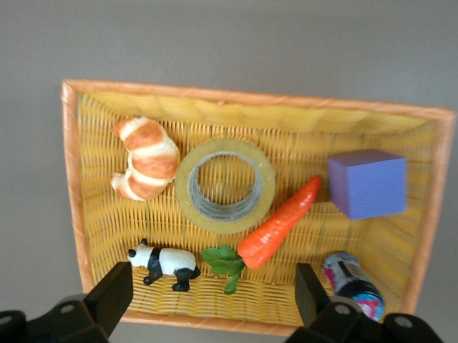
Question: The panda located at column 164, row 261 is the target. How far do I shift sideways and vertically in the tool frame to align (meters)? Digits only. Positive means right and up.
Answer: [-0.075, -0.065]

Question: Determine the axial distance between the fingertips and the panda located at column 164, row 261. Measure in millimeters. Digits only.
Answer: 183

